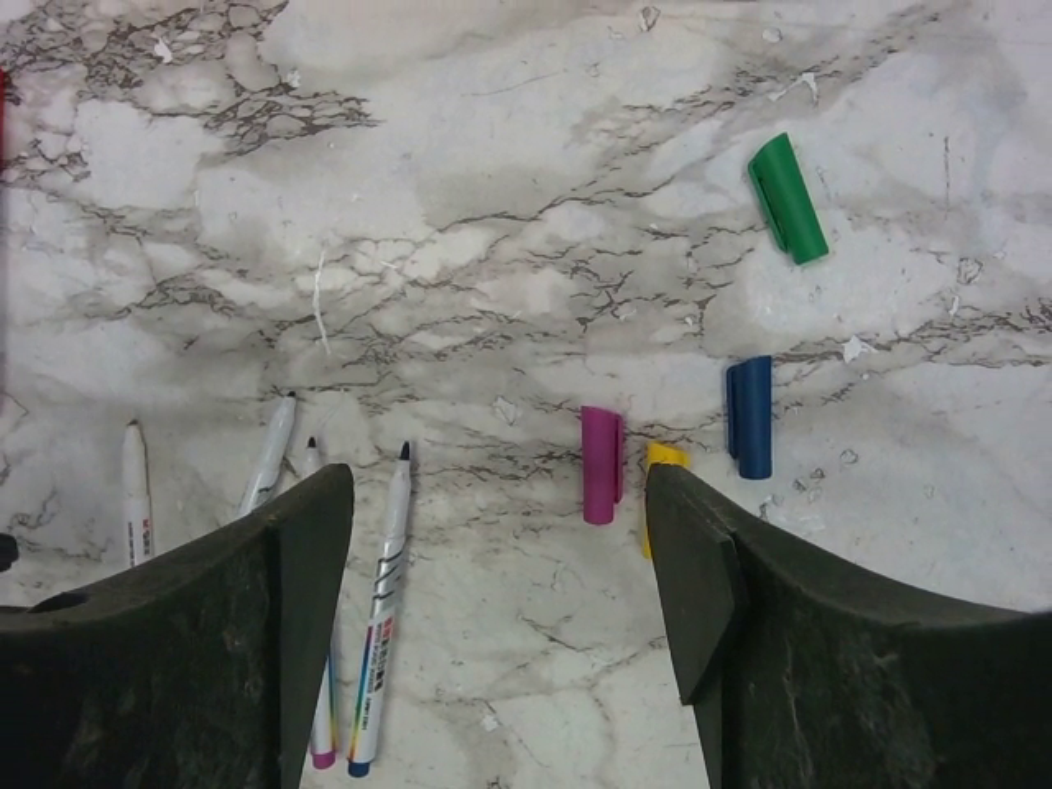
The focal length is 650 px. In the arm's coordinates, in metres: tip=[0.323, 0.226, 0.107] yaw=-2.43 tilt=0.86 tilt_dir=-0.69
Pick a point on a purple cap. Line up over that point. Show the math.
Purple cap: pixel (600, 426)
Going straight down, the gripper lands at: (552, 438)
Gap right in the picture ≈ 0.018 m
Gap up in the picture ≈ 0.006 m
Picture right, in the arm's axes = (cos(yaw), sin(yaw)) = (cos(-2.43), sin(-2.43)) = (-0.757, -0.653)
Picture up, in the arm's axes = (-sin(yaw), cos(yaw)) = (0.653, -0.757)
Move = gap right * picture right + gap up * picture up = 0.018 * (-0.757, -0.653) + 0.006 * (0.653, -0.757) = (-0.010, -0.016) m
New position = tip + move = (0.323, 0.226) + (-0.010, -0.016) = (0.313, 0.210) m
Length of the move = sqrt((-0.010)^2 + (-0.016)^2) = 0.019 m
Already lined up (within 0.02 m)? 0.019 < 0.02, so yes
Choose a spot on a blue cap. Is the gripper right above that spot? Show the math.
Blue cap: pixel (750, 418)
Going straight down, the gripper lands at: (552, 438)
Gap right in the picture ≈ 0.068 m
Gap up in the picture ≈ 0.009 m
Picture right, in the arm's axes = (cos(yaw), sin(yaw)) = (cos(-2.43), sin(-2.43)) = (-0.757, -0.653)
Picture up, in the arm's axes = (-sin(yaw), cos(yaw)) = (0.653, -0.757)
Move = gap right * picture right + gap up * picture up = 0.068 * (-0.757, -0.653) + 0.009 * (0.653, -0.757) = (-0.046, -0.051) m
New position = tip + move = (0.323, 0.226) + (-0.046, -0.051) = (0.277, 0.175) m
Length of the move = sqrt((-0.046)^2 + (-0.051)^2) = 0.069 m
Lined up (within 0.02 m)? 0.069 >= 0.02, so no
